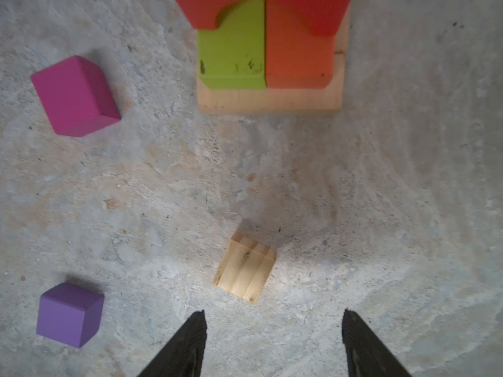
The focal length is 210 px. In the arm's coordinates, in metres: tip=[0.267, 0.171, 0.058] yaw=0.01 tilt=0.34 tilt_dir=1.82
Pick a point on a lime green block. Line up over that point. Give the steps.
Lime green block: pixel (230, 66)
Spot straight below the gripper: (277, 274)
Gap right in the image: about -0.019 m
Gap up in the image: about 0.105 m
Image right, in the arm's axes = (cos(yaw), sin(yaw)) = (cos(0.01), sin(0.01)) = (1.000, 0.010)
Image up, in the arm's axes = (-sin(yaw), cos(yaw)) = (-0.010, 1.000)
Move = gap right * image right + gap up * image up = -0.019 * (1.000, 0.010) + 0.105 * (-0.010, 1.000) = (-0.020, 0.105) m
Goal = tip + move = (0.267, 0.171) + (-0.020, 0.105) = (0.247, 0.276) m
Distance to move = sqrt((-0.020)^2 + 0.105^2) = 0.107 m
Lined up before the move (within 0.02 m)? 0.107 >= 0.02, so no
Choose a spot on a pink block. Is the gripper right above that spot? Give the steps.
Pink block: pixel (71, 87)
Spot straight below the gripper: (277, 274)
Gap right in the image: about -0.107 m
Gap up in the image: about 0.104 m
Image right, in the arm's axes = (cos(yaw), sin(yaw)) = (cos(0.01), sin(0.01)) = (1.000, 0.010)
Image up, in the arm's axes = (-sin(yaw), cos(yaw)) = (-0.010, 1.000)
Move = gap right * image right + gap up * image up = -0.107 * (1.000, 0.010) + 0.104 * (-0.010, 1.000) = (-0.108, 0.103) m
Goal = tip + move = (0.267, 0.171) + (-0.108, 0.103) = (0.159, 0.274) m
Distance to move = sqrt((-0.108)^2 + 0.103^2) = 0.149 m
Lined up (within 0.02 m)? 0.149 >= 0.02, so no
